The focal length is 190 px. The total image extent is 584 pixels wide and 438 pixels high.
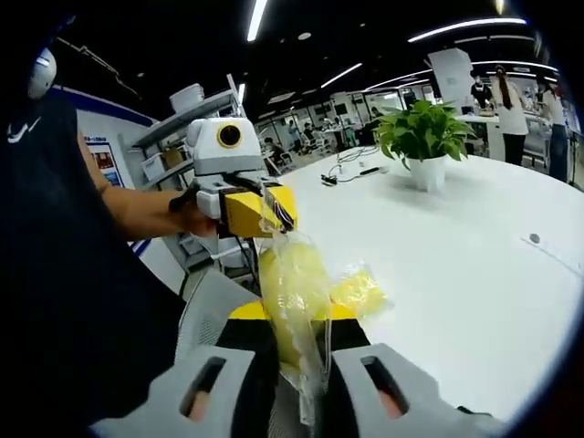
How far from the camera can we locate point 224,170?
0.619 ft

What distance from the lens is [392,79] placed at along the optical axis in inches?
156.87

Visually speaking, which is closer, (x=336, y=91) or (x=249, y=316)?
(x=249, y=316)

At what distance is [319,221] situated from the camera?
0.687 metres

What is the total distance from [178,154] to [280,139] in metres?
4.265

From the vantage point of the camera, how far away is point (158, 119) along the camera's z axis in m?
2.780

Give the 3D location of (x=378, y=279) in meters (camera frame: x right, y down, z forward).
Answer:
(0.178, 0.134, 0.361)

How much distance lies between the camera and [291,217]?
0.374ft

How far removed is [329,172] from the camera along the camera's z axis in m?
1.248

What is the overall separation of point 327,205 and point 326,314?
72.0 centimetres

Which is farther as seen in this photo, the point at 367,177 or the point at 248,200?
the point at 367,177

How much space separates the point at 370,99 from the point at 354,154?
4.725 metres

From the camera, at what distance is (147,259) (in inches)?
63.50

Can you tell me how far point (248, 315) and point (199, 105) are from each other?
2239mm

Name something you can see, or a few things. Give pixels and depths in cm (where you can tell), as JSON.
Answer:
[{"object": "pale yellow silicone block", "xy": [290, 283], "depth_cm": 9.0}, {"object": "white desk", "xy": [474, 265]}]

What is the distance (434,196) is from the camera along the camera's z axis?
54.6cm

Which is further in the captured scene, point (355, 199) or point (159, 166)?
point (159, 166)

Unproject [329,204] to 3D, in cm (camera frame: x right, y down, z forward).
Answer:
(15.0, -4.6, 78.3)
